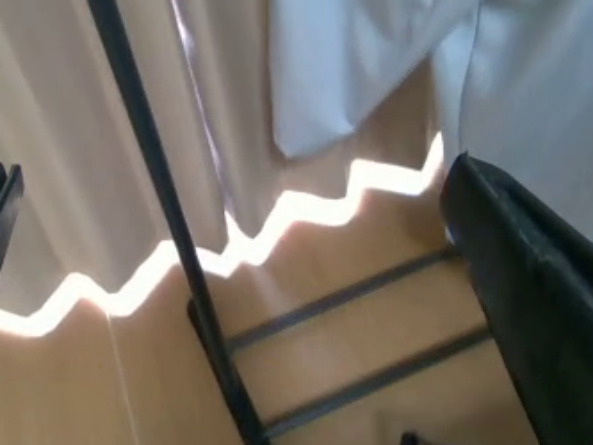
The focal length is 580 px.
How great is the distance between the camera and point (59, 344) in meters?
0.973

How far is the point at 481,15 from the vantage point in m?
0.544

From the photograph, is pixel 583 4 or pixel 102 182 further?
pixel 102 182

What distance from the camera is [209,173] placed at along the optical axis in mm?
885

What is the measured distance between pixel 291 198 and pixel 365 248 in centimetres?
15.9

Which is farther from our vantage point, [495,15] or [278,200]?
[278,200]

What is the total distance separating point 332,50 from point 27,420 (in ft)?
2.452

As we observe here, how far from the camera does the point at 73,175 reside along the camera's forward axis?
2.643ft

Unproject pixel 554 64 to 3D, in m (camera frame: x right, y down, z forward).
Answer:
(0.211, -0.133, 0.525)

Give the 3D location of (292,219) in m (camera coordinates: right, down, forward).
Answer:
(-0.011, -0.007, 1.092)

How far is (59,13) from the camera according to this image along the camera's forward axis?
639 millimetres

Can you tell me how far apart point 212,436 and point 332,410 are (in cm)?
18.3

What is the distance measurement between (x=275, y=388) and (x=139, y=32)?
0.568 m

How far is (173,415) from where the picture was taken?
0.896 m

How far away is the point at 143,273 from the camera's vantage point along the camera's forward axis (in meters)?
1.037

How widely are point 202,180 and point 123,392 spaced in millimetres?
370

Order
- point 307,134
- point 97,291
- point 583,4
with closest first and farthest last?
1. point 583,4
2. point 307,134
3. point 97,291

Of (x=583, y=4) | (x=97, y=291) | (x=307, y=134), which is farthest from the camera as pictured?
(x=97, y=291)

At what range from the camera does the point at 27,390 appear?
3.032ft

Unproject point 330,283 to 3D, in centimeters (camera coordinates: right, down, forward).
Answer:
(5.3, 10.4, 102.5)

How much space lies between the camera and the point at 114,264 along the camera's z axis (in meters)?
0.989

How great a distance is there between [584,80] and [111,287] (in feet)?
2.548

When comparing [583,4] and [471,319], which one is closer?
[583,4]
